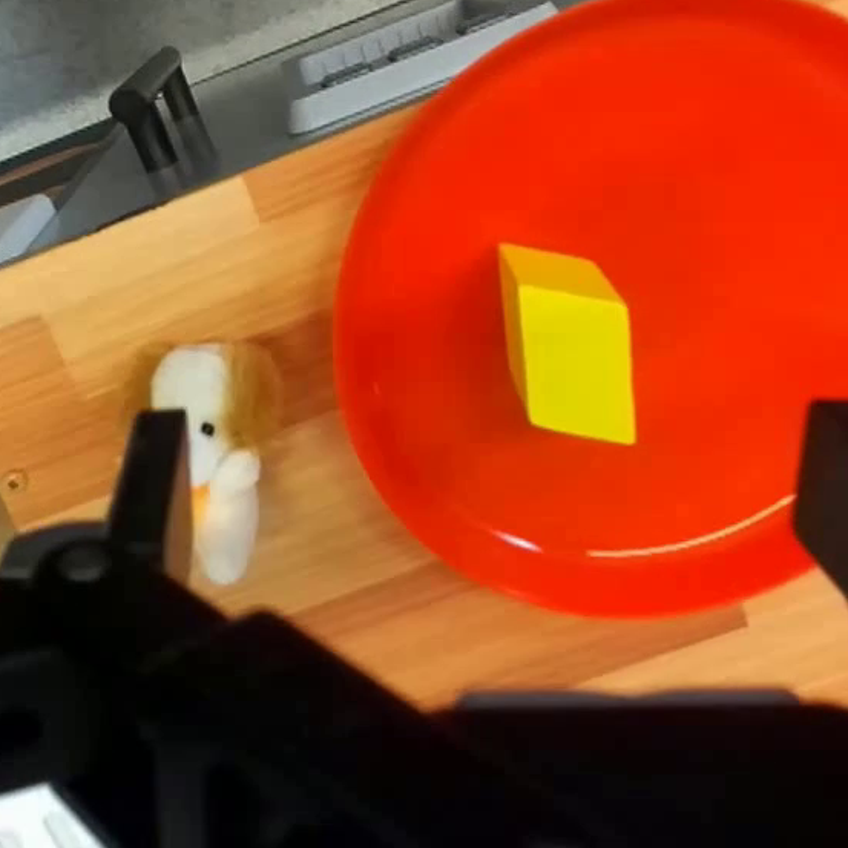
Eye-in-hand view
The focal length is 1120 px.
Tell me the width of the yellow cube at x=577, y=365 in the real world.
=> 0.032 meters.
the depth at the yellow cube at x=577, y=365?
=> 0.277 meters.
